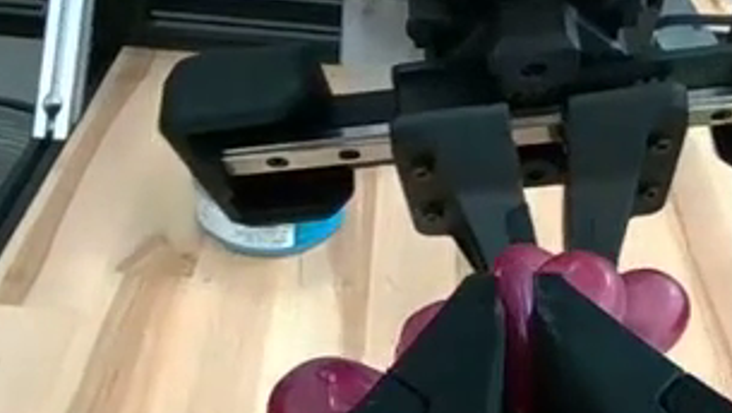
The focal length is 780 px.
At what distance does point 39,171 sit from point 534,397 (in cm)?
42.5

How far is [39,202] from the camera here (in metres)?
0.445

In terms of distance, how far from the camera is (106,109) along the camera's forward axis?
51.3 cm

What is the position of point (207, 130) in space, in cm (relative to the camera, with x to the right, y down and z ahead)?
(-3.8, -1.9, 19.7)

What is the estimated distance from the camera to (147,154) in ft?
1.583

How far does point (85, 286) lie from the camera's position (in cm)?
40.3

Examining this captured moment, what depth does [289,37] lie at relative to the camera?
56.9cm

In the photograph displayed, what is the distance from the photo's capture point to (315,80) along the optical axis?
0.200 metres

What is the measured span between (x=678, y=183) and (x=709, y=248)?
0.194ft

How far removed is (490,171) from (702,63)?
0.064 metres

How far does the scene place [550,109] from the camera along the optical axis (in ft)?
0.646

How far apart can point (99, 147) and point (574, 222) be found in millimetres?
369

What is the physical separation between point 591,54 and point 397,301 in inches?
9.13

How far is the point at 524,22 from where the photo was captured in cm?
18.8

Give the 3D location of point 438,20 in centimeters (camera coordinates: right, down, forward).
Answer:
(1.9, -4.7, 19.5)

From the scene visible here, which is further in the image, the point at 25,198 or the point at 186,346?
the point at 25,198

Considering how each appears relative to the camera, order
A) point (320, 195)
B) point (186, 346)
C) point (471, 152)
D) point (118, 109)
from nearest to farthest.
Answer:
1. point (471, 152)
2. point (320, 195)
3. point (186, 346)
4. point (118, 109)

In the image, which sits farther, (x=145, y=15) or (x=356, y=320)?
(x=145, y=15)

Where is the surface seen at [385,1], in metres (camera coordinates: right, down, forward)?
(0.011, -0.112, 0.424)

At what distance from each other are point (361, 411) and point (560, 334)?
0.086 ft

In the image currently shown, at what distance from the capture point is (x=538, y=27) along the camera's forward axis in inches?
7.34

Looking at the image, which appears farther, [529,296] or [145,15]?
[145,15]

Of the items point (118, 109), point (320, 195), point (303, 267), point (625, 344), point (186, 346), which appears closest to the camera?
point (625, 344)
